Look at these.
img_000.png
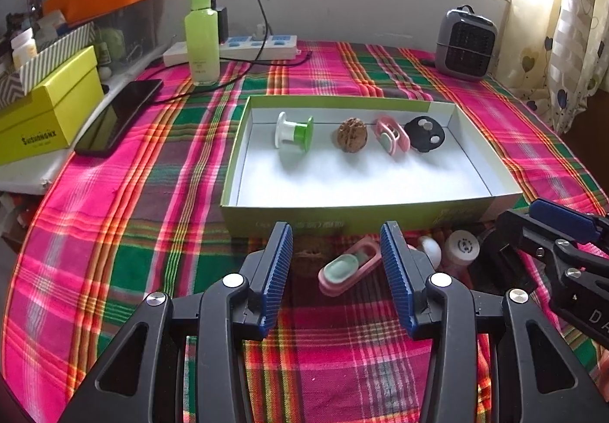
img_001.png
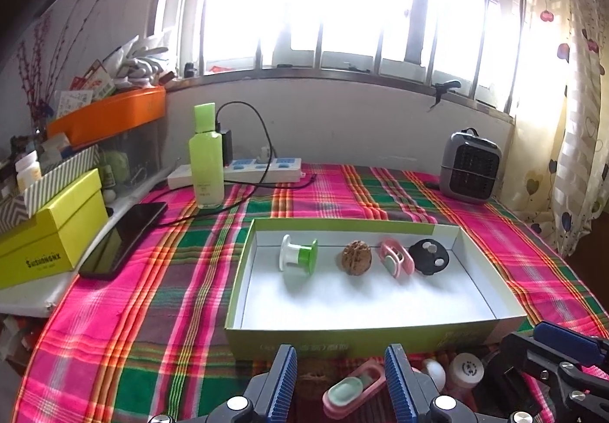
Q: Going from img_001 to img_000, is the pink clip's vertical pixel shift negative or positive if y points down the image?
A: Negative
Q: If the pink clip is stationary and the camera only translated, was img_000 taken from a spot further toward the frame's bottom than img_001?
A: Yes
